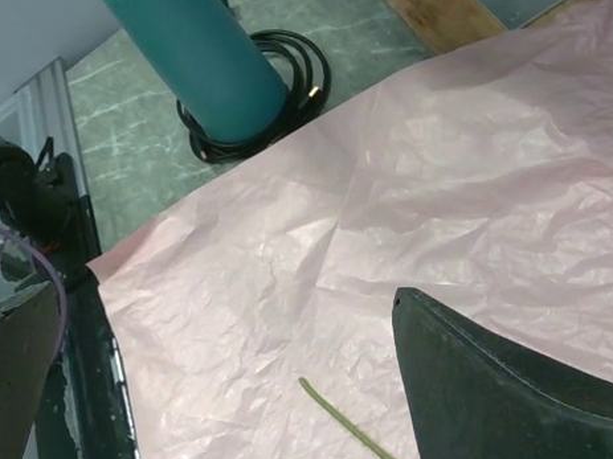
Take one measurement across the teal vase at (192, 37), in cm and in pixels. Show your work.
Real size: about 8.4 cm
Edge pixels: (154, 67), (228, 10)
Size in the image = sqrt((228 - 154)^2 + (67 - 10)^2) = 93 px
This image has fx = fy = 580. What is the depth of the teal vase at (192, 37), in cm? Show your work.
Depth = focal length * real size / size in the image = 580 * 8.4 / 93 = 52.4 cm
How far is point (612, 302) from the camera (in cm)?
37.7
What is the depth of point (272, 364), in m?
0.495
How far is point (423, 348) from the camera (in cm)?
12.3
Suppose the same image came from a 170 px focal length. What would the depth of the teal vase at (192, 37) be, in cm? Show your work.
Depth = focal length * real size / size in the image = 170 * 8.4 / 93 = 15.4 cm
